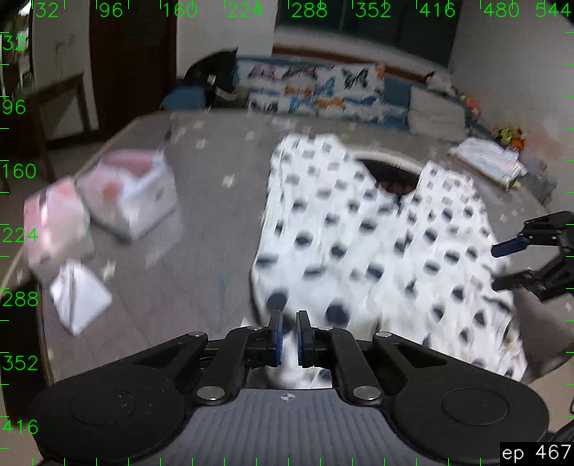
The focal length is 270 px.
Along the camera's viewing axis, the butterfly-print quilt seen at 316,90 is 1683 millimeters out.
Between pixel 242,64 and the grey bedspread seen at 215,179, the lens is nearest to the grey bedspread seen at 215,179.
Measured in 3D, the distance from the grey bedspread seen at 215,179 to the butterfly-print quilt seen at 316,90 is 1708 millimeters.
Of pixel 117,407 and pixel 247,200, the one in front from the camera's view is pixel 117,407.
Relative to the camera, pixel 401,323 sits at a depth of 222 millimeters.
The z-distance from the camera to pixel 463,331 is 220 millimeters.
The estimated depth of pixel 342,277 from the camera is 253 millimeters.
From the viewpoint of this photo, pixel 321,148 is 459 millimeters away.
